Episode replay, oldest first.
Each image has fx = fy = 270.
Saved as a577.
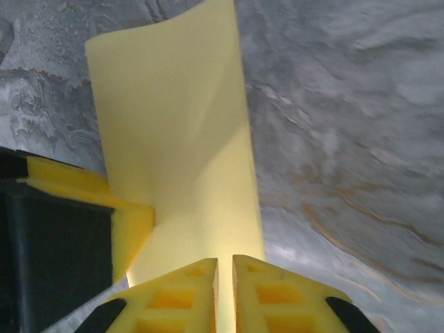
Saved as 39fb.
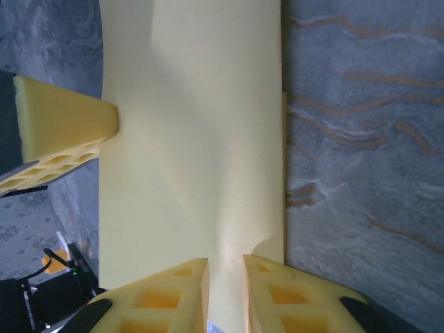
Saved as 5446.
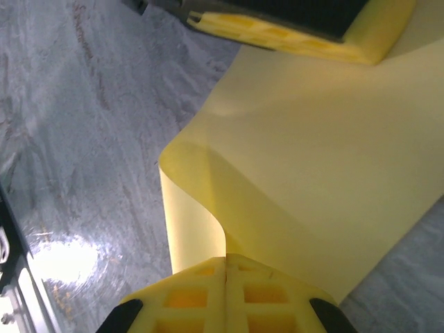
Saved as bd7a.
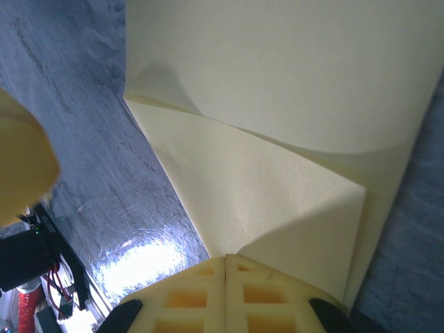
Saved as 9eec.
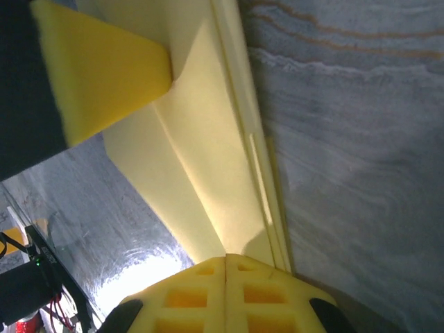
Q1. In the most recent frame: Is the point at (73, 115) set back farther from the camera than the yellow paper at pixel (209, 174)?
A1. No

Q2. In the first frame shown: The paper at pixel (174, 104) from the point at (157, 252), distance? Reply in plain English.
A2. Around 8.8 centimetres.

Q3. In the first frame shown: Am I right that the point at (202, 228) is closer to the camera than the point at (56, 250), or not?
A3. No

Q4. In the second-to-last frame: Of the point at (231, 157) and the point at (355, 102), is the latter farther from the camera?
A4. No

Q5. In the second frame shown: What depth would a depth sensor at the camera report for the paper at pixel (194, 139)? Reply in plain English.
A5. Around 9.9 centimetres.

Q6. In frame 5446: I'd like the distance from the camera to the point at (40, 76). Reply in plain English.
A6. Looks like 27.6 centimetres.

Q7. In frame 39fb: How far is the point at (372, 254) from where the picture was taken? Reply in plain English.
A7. I'd estimate 6.2 centimetres.

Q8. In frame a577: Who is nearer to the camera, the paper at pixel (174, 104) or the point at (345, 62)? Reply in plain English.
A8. The point at (345, 62) is closer.

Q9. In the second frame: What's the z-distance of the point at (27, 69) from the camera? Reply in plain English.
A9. It's roughly 41.5 centimetres from the lens.

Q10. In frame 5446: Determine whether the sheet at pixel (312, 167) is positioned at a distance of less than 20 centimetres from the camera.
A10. Yes

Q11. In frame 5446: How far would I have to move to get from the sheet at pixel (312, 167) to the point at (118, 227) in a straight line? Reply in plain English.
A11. My estimate is 13.1 centimetres.

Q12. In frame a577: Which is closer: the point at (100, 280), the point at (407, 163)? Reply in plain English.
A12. It's the point at (407, 163).

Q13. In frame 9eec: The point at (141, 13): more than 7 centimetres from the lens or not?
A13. Yes

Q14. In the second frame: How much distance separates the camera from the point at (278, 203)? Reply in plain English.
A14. Around 7.9 centimetres.

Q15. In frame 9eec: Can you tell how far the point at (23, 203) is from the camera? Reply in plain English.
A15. Estimated at 41.3 centimetres.

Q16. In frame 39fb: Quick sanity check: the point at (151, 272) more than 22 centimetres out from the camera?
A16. No

